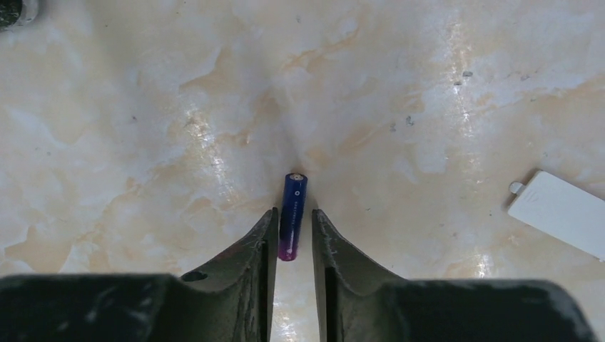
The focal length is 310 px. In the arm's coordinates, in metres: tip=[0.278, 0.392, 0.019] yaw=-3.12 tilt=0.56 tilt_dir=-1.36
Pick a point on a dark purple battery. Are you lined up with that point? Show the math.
Dark purple battery: pixel (295, 185)
Where the gripper would land: (294, 215)
Offset right in the image ≈ 0.001 m
Offset up in the image ≈ 0.017 m
Image right, in the arm's axes = (cos(yaw), sin(yaw)) = (cos(-3.12), sin(-3.12)) = (-1.000, -0.022)
Image up, in the arm's axes = (-sin(yaw), cos(yaw)) = (0.022, -1.000)
Move = offset right × image right + offset up × image up = 0.001 × (-1.000, -0.022) + 0.017 × (0.022, -1.000) = (-0.001, -0.017) m
Target = tip + move = (0.278, 0.392) + (-0.001, -0.017) = (0.277, 0.375) m
Distance to move = √((-0.001)² + (-0.017)²) = 0.017 m
Lined up (within 0.02 m)? 0.017 < 0.02, so yes
